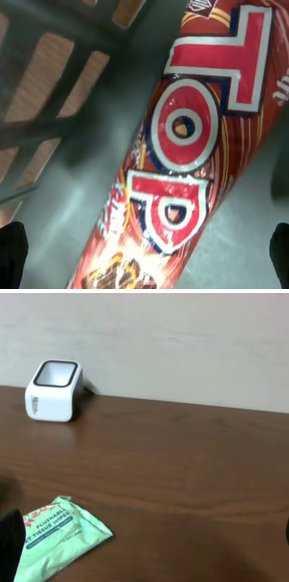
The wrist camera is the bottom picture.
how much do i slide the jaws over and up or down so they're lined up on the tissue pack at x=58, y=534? left 9.1 cm, down 11.8 cm
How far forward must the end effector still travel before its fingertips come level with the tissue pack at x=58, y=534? 11.5 cm
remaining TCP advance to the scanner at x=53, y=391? 38.0 cm
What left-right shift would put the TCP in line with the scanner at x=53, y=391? left 17.9 cm
